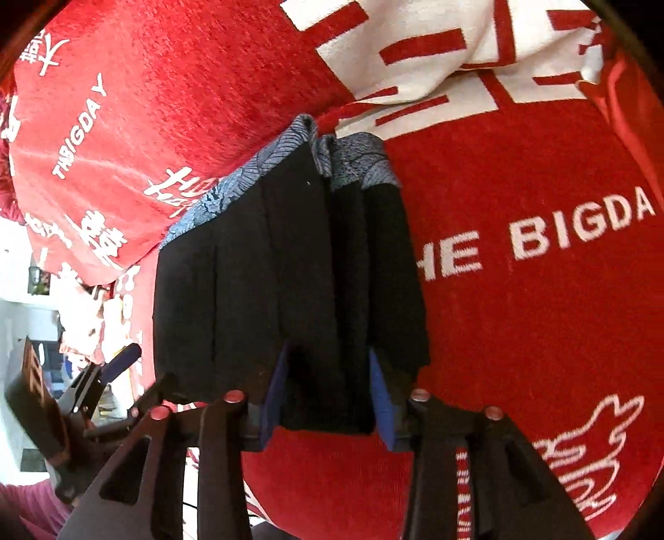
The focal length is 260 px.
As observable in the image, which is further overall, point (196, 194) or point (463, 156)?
point (196, 194)

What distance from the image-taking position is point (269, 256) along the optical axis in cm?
14.9

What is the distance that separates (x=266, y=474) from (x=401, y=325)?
0.685 ft

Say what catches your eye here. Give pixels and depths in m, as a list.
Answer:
- pants (291, 270): 0.138 m

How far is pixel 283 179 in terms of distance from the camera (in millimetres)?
142

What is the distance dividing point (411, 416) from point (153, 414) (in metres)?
0.086

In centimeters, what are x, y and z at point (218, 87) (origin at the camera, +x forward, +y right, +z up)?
(15.9, -9.5, 17.0)

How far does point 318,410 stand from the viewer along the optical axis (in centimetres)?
12.0

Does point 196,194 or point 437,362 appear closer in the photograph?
point 437,362

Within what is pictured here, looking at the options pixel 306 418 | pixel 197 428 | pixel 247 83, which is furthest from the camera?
pixel 247 83

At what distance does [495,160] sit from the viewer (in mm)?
135

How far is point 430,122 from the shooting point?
6.61 inches

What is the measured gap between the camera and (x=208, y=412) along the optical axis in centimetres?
6.7

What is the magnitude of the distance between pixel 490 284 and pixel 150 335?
51.8cm

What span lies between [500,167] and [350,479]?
9.89 inches

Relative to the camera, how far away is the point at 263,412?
0.074 meters

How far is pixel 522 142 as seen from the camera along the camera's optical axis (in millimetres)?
123

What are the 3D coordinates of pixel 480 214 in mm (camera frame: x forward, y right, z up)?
(138, 97, 44)
